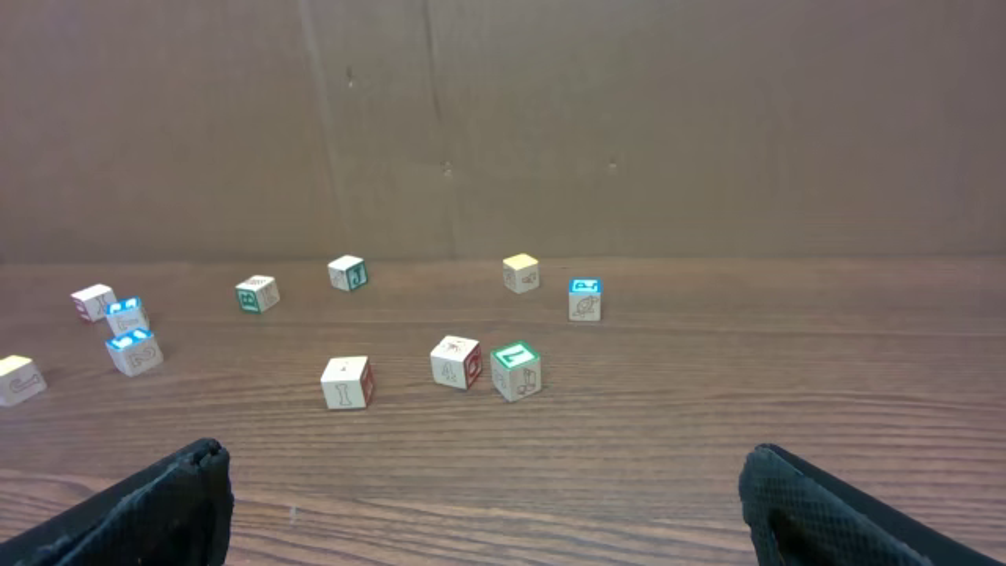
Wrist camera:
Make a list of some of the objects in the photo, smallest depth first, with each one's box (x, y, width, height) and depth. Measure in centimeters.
1. green and white block: [490, 341, 52, 61]; 38.5 cm
2. red and white block: [321, 357, 53, 53]; 38.9 cm
3. red and white block: [431, 335, 52, 55]; 40.1 cm
4. blue and white block: [107, 329, 56, 48]; 46.2 cm
5. blue and white block: [569, 278, 35, 43]; 48.2 cm
6. blue and white block: [105, 297, 44, 39]; 52.3 cm
7. yellow and white block: [503, 253, 38, 41]; 54.5 cm
8. green and white block: [236, 275, 44, 38]; 55.3 cm
9. red and white block: [71, 285, 45, 37]; 55.9 cm
10. green and white block: [329, 255, 39, 36]; 58.4 cm

